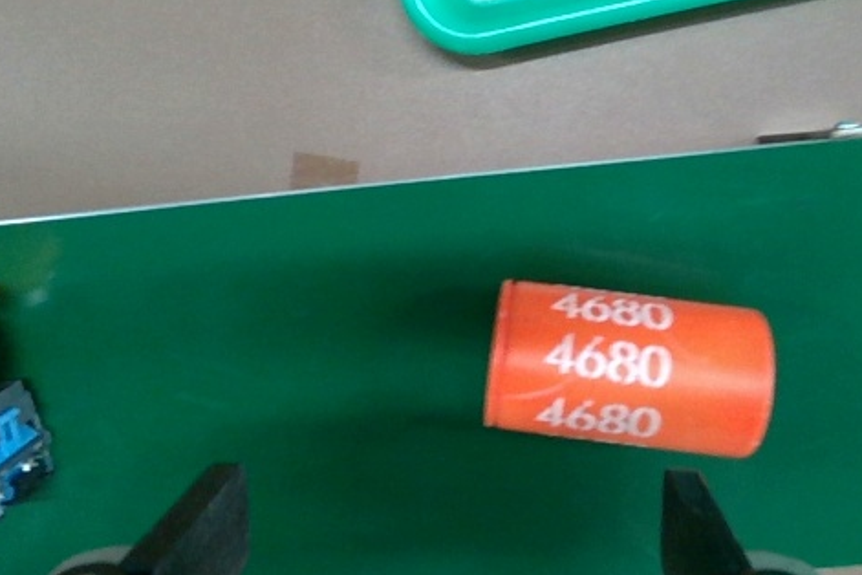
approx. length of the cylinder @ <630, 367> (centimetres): 6.9
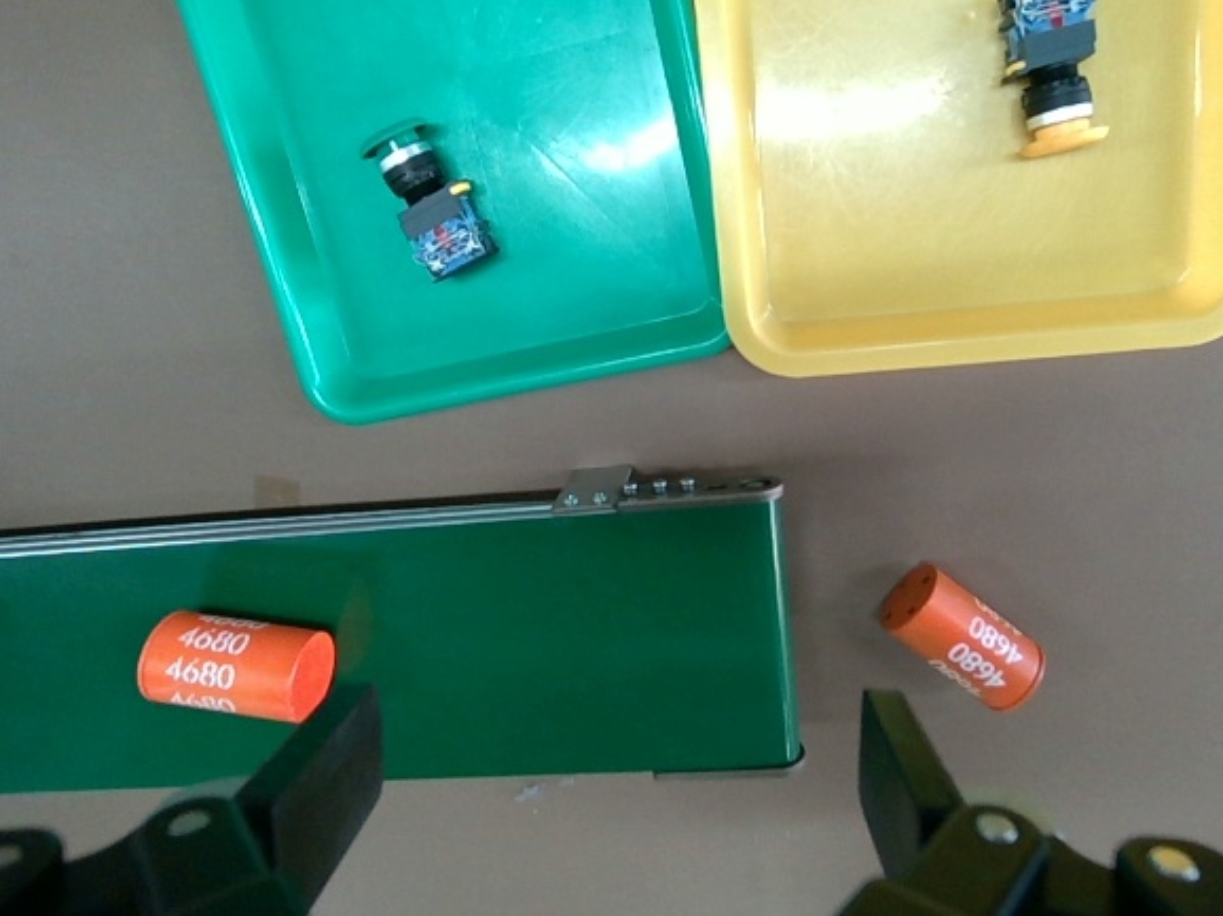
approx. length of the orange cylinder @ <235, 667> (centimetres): 10.0
